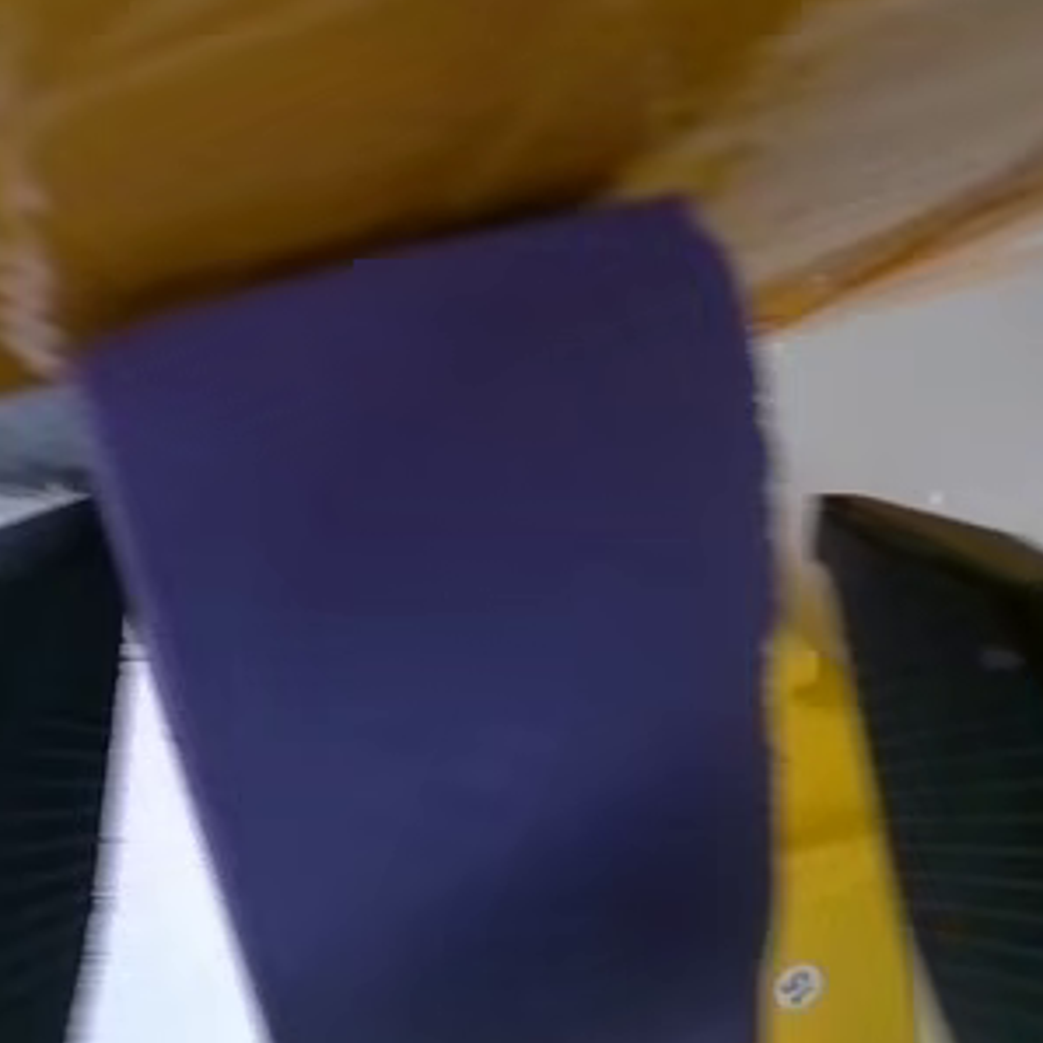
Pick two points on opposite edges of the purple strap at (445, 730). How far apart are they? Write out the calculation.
True span ≈ 3.3 cm
Edge pixels: (194, 807), (767, 632)
Span in the image = sqrt((767 - 194)^2 + (807 - 632)^2) = 599 px
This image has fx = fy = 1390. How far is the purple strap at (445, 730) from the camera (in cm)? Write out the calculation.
Distance = focal length * true span / span in the image = 1390 * 3.3 / 599 = 7.7 cm
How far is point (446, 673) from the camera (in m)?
0.074
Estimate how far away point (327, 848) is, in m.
0.076
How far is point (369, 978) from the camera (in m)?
0.080
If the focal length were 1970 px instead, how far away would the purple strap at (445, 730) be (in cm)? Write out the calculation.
Distance = focal length * true span / span in the image = 1970 * 3.3 / 599 = 10.9 cm
